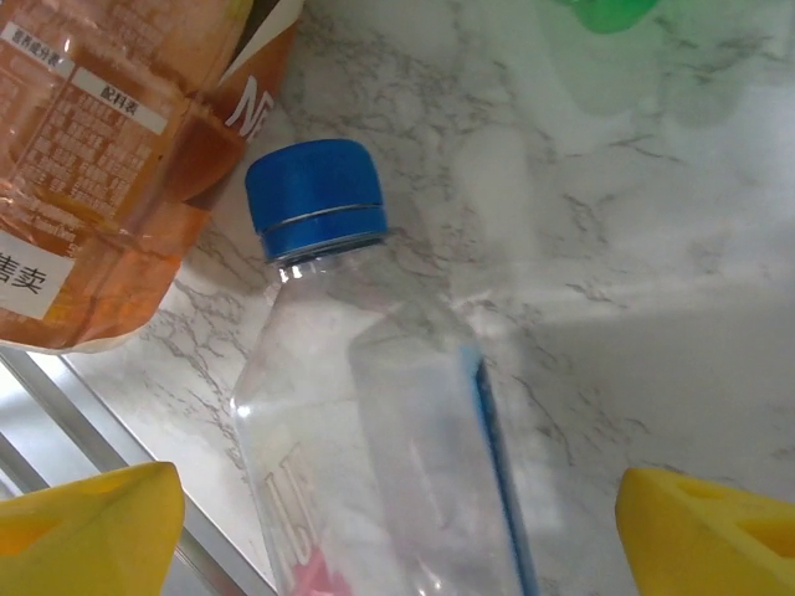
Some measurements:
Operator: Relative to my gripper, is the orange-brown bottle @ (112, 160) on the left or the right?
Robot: My answer: left.
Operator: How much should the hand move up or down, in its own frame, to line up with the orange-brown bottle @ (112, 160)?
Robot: Around 5.7 centimetres up, I think.
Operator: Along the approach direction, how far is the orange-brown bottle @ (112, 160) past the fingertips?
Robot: 2.6 centimetres along the approach axis.
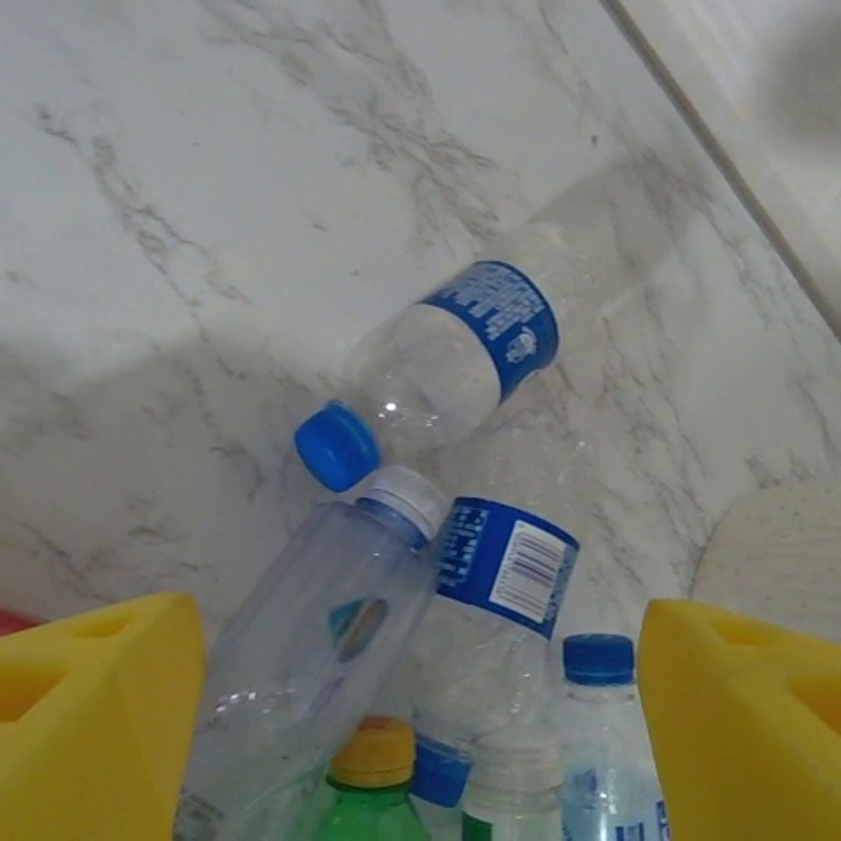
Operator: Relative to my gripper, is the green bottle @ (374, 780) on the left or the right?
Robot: My answer: left.
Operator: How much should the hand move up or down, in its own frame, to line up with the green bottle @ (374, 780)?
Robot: Around 14.9 centimetres down, I think.
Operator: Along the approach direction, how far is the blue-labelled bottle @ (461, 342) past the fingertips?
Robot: 17.7 centimetres along the approach axis.
